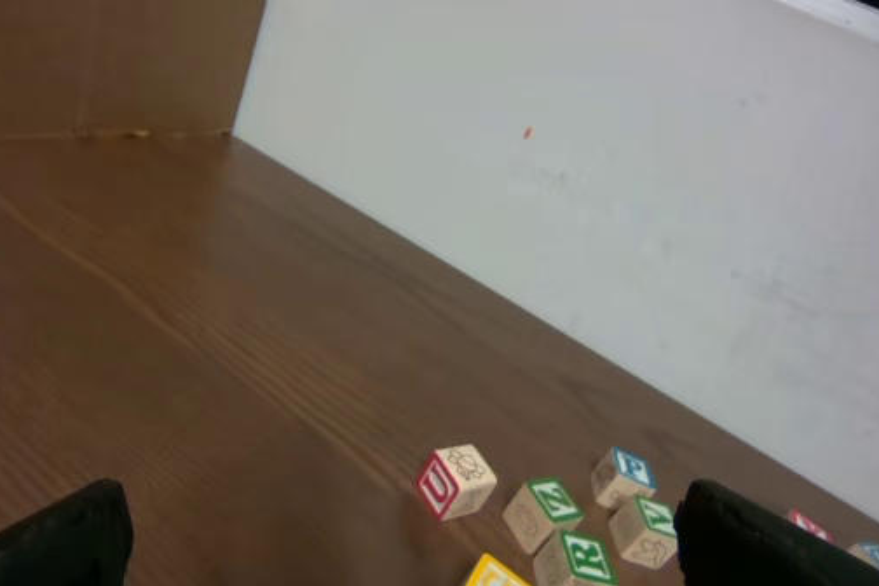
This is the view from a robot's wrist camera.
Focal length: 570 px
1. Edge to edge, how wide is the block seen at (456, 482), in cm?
4.1 cm
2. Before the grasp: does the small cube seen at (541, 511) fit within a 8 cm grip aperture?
yes
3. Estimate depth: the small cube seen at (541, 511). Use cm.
32.7 cm
